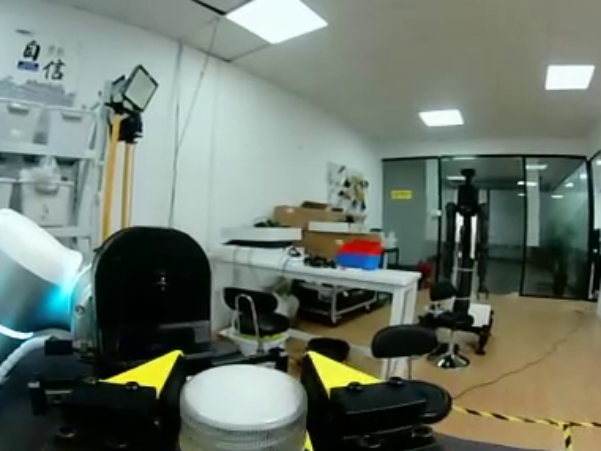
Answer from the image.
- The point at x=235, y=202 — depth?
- 2995mm.
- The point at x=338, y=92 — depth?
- 3691mm.
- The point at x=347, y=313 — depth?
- 3603mm.
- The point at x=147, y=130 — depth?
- 2242mm.
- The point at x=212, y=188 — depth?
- 2774mm.
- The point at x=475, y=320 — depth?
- 2500mm.
